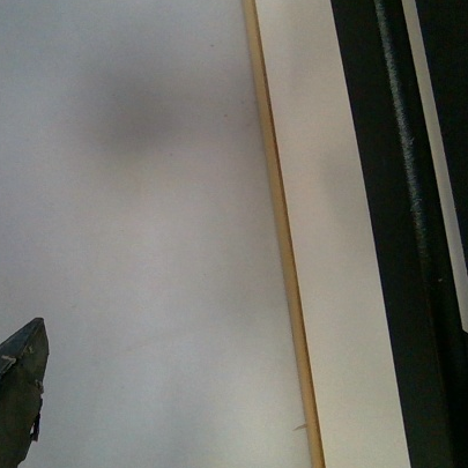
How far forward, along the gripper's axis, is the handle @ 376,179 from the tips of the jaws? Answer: 0.3 in.
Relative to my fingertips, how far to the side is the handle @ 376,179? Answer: Right by 1.1 in.
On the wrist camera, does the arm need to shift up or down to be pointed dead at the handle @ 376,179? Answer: Up.
